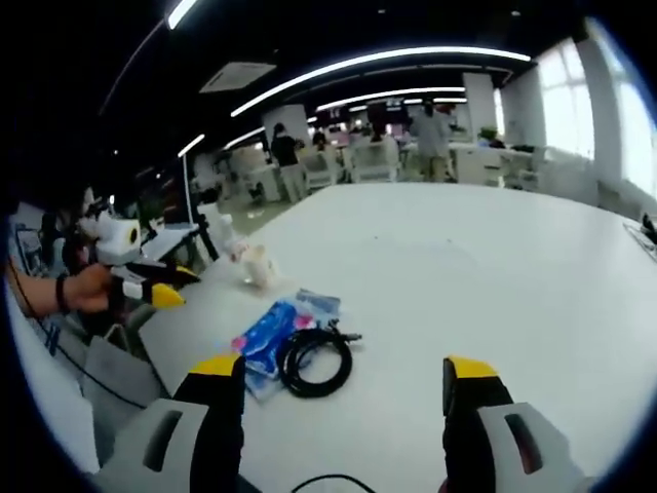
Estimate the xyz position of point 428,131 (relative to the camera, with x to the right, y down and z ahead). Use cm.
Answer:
(109.5, -152.3, 217.0)

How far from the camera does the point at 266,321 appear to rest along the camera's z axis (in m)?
0.36

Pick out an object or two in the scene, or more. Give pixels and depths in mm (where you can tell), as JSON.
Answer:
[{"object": "packet", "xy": [264, 337], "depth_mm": 316}, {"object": "cable", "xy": [313, 359]}]

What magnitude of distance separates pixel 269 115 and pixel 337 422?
5.36 metres

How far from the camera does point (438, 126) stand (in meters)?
2.08

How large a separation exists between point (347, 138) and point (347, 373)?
140.34 inches

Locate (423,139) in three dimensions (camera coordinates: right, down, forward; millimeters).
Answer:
(1057, -1469, 2278)

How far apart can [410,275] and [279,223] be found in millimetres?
602

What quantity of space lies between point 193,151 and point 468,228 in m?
5.57

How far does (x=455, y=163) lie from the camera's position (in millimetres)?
2499

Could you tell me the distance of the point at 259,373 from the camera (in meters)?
0.27

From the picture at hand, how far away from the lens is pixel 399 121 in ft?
8.85

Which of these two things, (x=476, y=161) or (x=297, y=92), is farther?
(x=297, y=92)

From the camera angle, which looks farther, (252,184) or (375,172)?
(252,184)

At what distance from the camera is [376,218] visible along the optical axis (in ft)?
2.30

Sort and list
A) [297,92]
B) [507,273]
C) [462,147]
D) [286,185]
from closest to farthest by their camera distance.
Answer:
[507,273] < [462,147] < [286,185] < [297,92]

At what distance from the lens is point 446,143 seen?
2.22 meters

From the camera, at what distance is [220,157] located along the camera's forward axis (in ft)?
13.79
